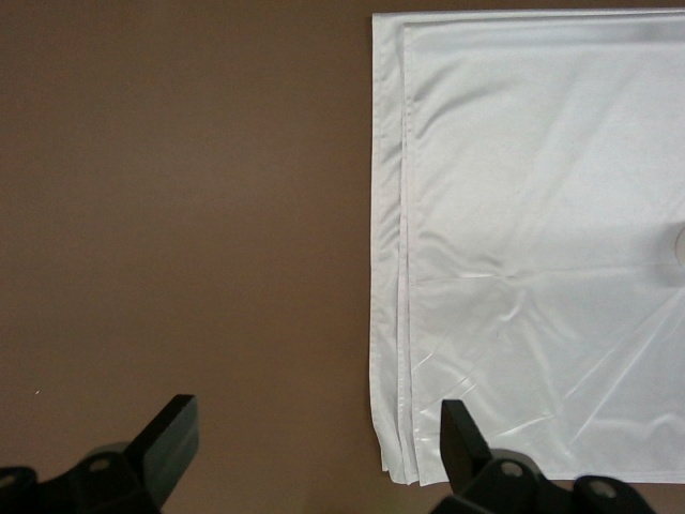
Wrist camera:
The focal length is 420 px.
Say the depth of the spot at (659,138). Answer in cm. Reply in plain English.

The range from the camera to the spot at (659,138) is 58.4cm.

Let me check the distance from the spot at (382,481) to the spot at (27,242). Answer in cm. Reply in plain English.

The spot at (382,481) and the spot at (27,242) are 65.5cm apart.

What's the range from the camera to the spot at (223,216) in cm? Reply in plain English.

From where the picture was taken, the spot at (223,216) is about 60.2cm away.

